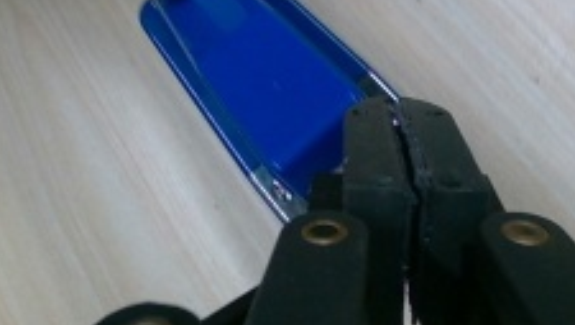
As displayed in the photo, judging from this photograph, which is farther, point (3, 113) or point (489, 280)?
point (3, 113)

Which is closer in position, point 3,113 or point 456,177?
point 456,177

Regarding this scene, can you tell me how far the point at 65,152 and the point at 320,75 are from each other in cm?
10.8

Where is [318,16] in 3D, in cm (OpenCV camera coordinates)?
(1.2, -5.5, 20.6)

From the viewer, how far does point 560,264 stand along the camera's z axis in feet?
0.21

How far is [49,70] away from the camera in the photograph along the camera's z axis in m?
0.23

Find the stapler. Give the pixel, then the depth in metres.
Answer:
(259, 65), 0.187 metres

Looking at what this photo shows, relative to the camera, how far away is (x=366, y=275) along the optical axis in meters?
0.07

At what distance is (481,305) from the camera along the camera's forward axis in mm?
74

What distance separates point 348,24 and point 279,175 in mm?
65

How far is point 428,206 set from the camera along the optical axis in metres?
0.08

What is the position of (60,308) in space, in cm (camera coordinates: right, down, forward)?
(-8.0, 5.1, 21.1)

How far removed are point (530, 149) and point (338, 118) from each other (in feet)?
0.21

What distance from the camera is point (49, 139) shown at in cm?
22.7

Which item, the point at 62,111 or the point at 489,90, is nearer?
the point at 489,90

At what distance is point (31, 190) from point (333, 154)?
0.12m

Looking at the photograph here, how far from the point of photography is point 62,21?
23.7 cm

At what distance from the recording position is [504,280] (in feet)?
0.21
